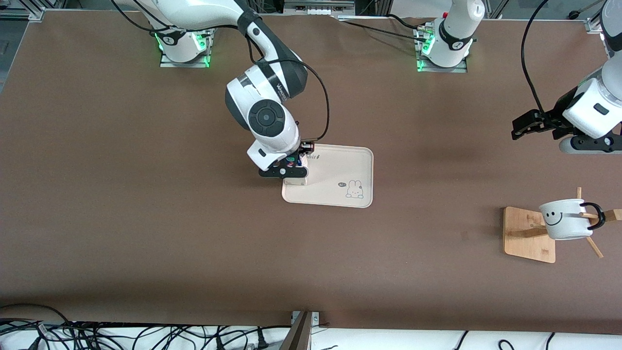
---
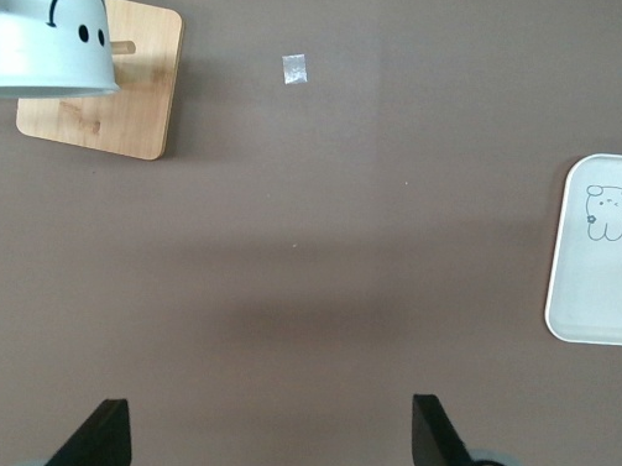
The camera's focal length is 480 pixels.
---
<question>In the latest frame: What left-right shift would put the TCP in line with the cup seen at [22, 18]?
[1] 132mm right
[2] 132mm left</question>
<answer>[2]</answer>
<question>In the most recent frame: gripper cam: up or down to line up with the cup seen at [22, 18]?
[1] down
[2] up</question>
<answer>[2]</answer>
